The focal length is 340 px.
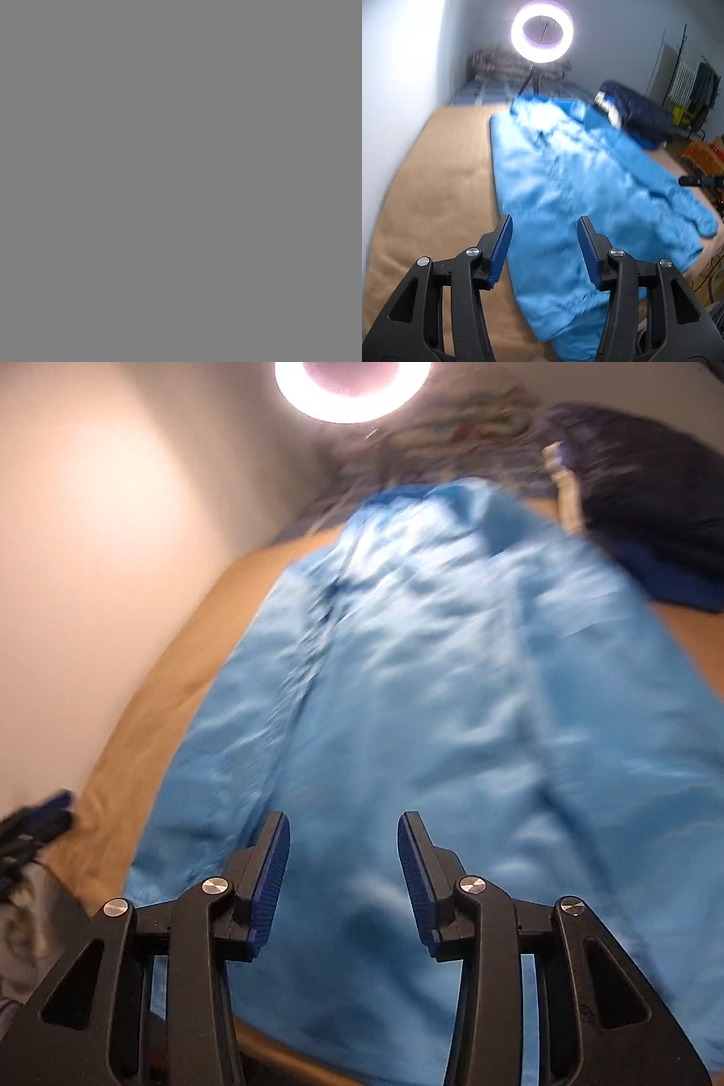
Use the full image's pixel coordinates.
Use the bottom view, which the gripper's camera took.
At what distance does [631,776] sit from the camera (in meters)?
0.188

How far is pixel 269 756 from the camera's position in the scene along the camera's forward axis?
0.318 meters

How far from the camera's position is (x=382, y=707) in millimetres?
306

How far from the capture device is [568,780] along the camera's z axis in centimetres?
20.9

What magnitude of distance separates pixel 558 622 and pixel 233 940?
0.360m

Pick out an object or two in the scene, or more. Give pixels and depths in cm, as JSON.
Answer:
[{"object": "large light-blue garment", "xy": [451, 719], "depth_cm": 27.7}, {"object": "tan blanket", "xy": [167, 708], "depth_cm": 45.8}]

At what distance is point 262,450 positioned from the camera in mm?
738

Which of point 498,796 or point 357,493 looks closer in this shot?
point 498,796

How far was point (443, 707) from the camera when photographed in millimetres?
286

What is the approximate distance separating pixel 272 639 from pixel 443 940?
42.4cm

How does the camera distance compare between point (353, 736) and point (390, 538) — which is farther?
point (390, 538)

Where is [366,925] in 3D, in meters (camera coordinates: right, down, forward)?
(0.005, 0.134, 0.201)

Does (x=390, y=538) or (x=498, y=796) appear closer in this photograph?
(x=498, y=796)

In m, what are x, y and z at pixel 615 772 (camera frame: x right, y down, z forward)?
(0.183, 0.033, 0.196)

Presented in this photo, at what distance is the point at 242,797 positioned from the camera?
30.2cm

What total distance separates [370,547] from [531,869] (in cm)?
50.6

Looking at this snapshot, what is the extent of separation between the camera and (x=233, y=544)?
72.8 cm

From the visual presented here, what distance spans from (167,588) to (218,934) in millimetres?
720
